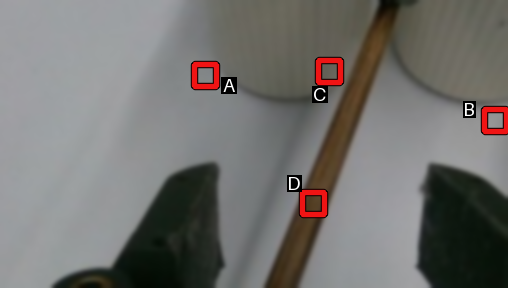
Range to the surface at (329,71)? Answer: 254 mm
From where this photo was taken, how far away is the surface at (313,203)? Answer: 101 mm
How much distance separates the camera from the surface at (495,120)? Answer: 254 mm
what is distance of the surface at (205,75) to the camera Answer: 288 mm
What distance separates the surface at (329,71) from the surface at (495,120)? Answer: 93 mm
